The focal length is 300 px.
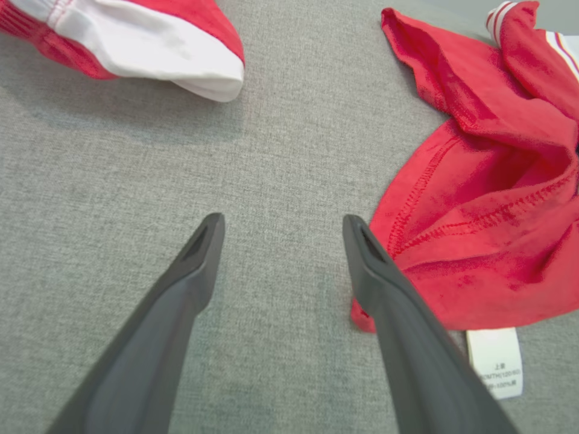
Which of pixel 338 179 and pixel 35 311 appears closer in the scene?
pixel 35 311

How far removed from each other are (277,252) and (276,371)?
1.99 inches

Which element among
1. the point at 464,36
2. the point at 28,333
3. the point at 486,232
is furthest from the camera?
the point at 464,36

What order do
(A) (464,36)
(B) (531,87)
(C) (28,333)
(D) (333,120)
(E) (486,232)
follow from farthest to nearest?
(A) (464,36) > (B) (531,87) > (D) (333,120) > (E) (486,232) > (C) (28,333)

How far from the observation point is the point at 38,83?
0.147 metres

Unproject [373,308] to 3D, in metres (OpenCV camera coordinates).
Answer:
(0.023, 0.025, 0.082)

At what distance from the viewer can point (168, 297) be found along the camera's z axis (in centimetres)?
7.0

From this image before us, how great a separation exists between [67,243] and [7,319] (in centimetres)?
3.5

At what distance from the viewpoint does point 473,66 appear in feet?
0.746

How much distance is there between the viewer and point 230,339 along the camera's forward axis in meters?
0.123

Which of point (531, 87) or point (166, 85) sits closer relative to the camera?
point (166, 85)

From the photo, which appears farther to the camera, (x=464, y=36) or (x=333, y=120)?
(x=464, y=36)

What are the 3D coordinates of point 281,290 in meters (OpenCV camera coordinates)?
(-0.004, 0.033, 0.135)

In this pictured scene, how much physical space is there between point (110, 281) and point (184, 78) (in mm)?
92

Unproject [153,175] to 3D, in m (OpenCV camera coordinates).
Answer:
(-0.067, -0.021, 0.141)

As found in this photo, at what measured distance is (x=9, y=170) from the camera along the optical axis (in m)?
0.126

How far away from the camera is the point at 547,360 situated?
0.508ft

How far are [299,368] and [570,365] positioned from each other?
5.90 inches

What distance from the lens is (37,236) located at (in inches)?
4.66

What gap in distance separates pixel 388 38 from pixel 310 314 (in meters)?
0.232

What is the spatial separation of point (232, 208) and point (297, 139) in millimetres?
58

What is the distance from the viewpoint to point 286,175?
0.519ft

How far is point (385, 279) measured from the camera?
7.8 cm
